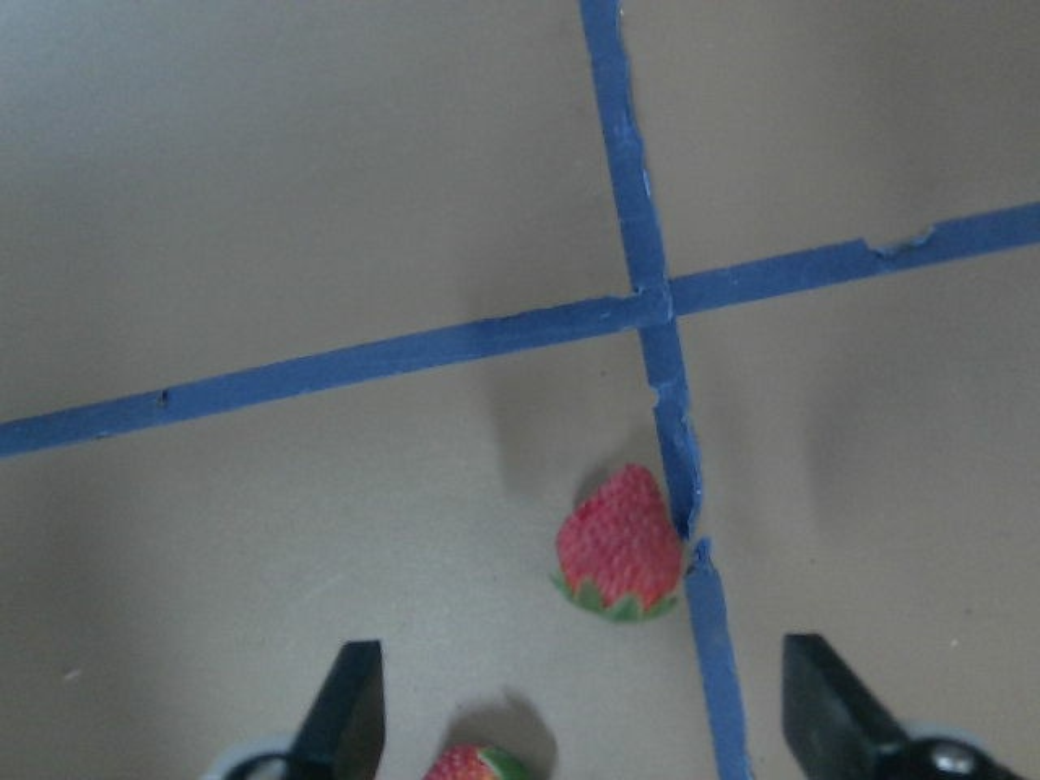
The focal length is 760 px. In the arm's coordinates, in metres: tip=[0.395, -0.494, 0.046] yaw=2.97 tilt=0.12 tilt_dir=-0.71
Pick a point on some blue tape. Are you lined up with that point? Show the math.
Blue tape: pixel (706, 597)
Spot straight below the gripper: (585, 602)
Offset right in the picture ~ 0.032 m
Offset up in the picture ~ 0.001 m
Picture right, in the arm's axes = (cos(yaw), sin(yaw)) = (cos(2.97), sin(2.97)) = (-0.985, 0.171)
Picture up, in the arm's axes = (-sin(yaw), cos(yaw)) = (-0.171, -0.985)
Move = offset right * picture right + offset up * picture up = 0.032 * (-0.985, 0.171) + 0.001 * (-0.171, -0.985) = (-0.032, 0.004) m
Goal = tip + move = (0.395, -0.494) + (-0.032, 0.004) = (0.363, -0.490) m
Distance to move = sqrt((-0.032)**2 + 0.004**2) = 0.032 m
Lined up (within 0.02 m)? 0.032 >= 0.02, so no
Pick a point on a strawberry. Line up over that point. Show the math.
Strawberry: pixel (619, 548)
Spot straight below the gripper: (585, 602)
Offset right in the picture ~ 0.009 m
Offset up in the picture ~ 0.016 m
Picture right, in the arm's axes = (cos(yaw), sin(yaw)) = (cos(2.97), sin(2.97)) = (-0.985, 0.171)
Picture up, in the arm's axes = (-sin(yaw), cos(yaw)) = (-0.171, -0.985)
Move = offset right * picture right + offset up * picture up = 0.009 * (-0.985, 0.171) + 0.016 * (-0.171, -0.985) = (-0.012, -0.014) m
Goal = tip + move = (0.395, -0.494) + (-0.012, -0.014) = (0.383, -0.508) m
Distance to move = sqrt((-0.012)**2 + (-0.014)**2) = 0.018 m
Lined up before the move (within 0.02 m)? 0.018 < 0.02, so yes
